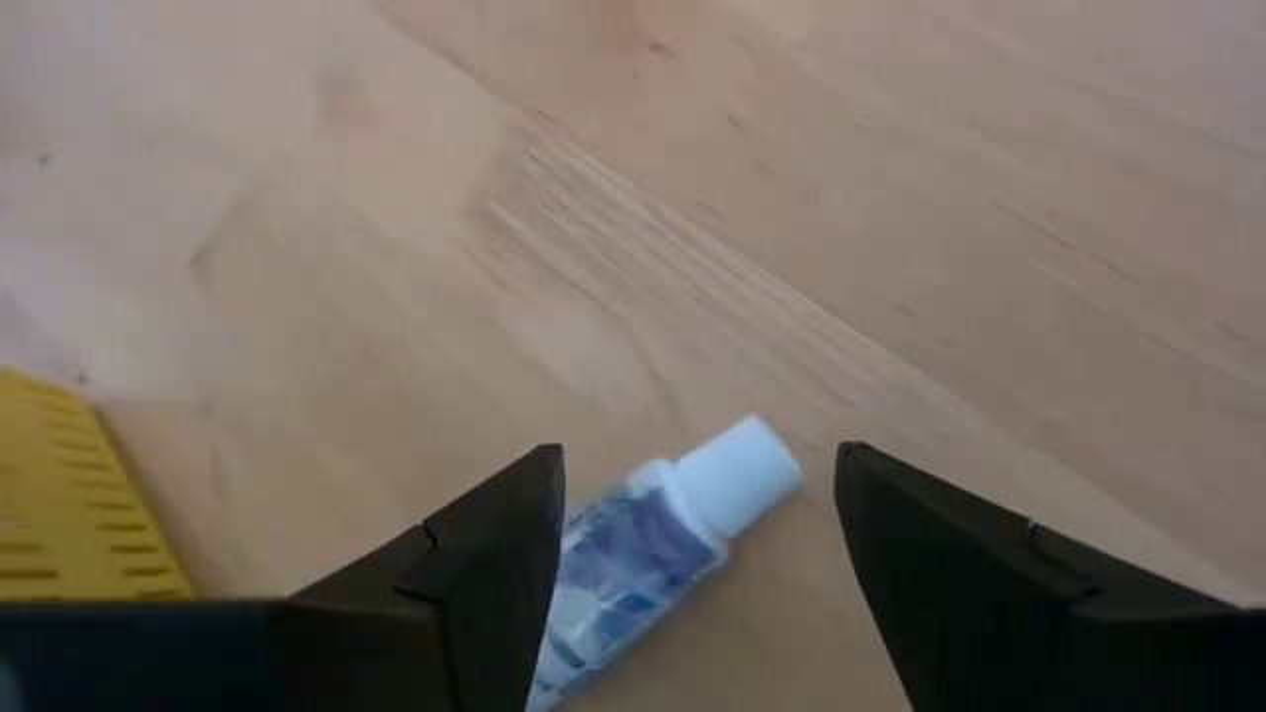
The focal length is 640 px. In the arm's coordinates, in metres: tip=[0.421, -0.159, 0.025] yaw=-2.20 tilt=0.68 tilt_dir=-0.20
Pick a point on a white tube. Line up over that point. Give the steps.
White tube: pixel (663, 544)
Where the gripper would land: (705, 471)
Offset right in the image: about -0.007 m
Offset up in the image: about -0.013 m
Image right, in the arm's axes = (cos(yaw), sin(yaw)) = (cos(-2.20), sin(-2.20)) = (-0.589, -0.808)
Image up, in the arm's axes = (-sin(yaw), cos(yaw)) = (0.808, -0.589)
Move = offset right * image right + offset up * image up = -0.007 * (-0.589, -0.808) + (-0.013) * (0.808, -0.589) = (-0.006, 0.013) m
New position = tip + move = (0.421, -0.159) + (-0.006, 0.013) = (0.415, -0.146) m
Length of the move = sqrt((-0.006)^2 + 0.013^2) = 0.014 m
Lined up already (within 0.02 m)? 0.014 < 0.02, so yes
